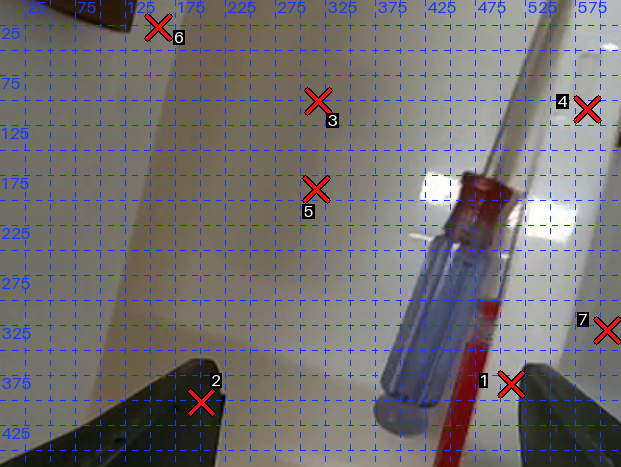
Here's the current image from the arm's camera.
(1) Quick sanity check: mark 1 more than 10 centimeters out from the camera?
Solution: Yes
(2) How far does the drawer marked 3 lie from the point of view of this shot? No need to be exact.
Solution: 25 centimeters
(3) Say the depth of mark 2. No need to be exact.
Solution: 13 centimeters
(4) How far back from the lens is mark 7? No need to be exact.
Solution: 28 centimeters
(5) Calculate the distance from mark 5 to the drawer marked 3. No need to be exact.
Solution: 3 centimeters
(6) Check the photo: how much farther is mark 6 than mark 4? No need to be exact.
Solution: 3 centimeters
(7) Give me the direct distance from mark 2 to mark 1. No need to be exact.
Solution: 6 centimeters
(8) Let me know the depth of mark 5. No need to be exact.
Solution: 25 centimeters
